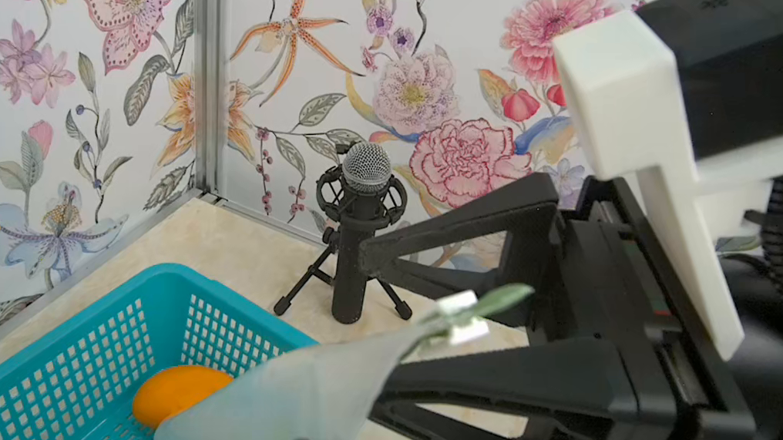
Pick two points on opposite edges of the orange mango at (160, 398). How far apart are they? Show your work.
True size: about 7.9 cm
Opposite edges: (134, 415), (210, 368)
Size in the image = sqrt((210 - 134)^2 + (415 - 368)^2) = 89 px
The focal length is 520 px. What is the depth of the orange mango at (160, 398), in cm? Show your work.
Depth = focal length * true size / size in the image = 520 * 7.9 / 89 = 46.2 cm
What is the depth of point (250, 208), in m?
0.92
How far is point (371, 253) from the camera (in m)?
0.21
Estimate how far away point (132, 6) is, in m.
0.66
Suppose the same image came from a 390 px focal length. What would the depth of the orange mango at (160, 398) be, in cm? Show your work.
Depth = focal length * true size / size in the image = 390 * 7.9 / 89 = 34.6 cm
